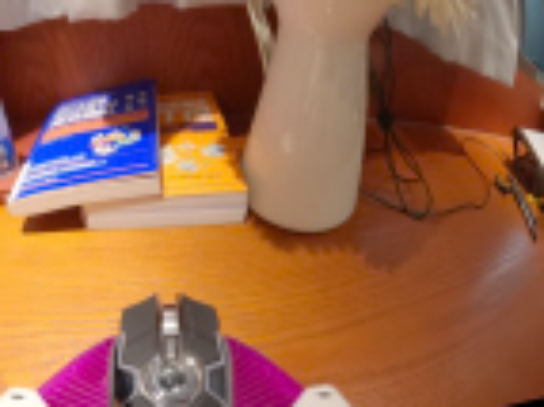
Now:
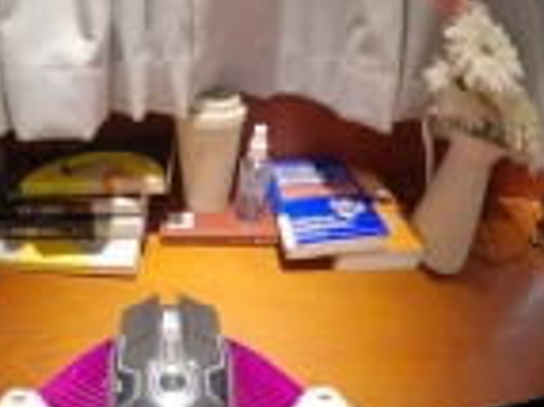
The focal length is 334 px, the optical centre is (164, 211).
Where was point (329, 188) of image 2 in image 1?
[107, 120]
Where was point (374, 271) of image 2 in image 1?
[159, 230]
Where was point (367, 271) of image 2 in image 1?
[145, 230]
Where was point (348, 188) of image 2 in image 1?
[135, 116]
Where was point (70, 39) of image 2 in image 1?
out of view
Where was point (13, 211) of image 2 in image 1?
out of view
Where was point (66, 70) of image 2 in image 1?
out of view
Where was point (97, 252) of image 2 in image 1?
out of view
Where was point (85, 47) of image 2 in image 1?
out of view
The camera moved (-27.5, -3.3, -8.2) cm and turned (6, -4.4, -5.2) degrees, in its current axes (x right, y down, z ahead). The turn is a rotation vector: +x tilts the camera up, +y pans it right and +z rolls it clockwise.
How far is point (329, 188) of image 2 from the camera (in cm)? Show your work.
Same point in image 1: (107, 120)
Lens distortion: too large to triangulate
Depth by eye ≈ 45.6 cm
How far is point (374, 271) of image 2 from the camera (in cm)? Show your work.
Same point in image 1: (159, 230)
Lens distortion: too large to triangulate
Depth by eye ≈ 38.8 cm
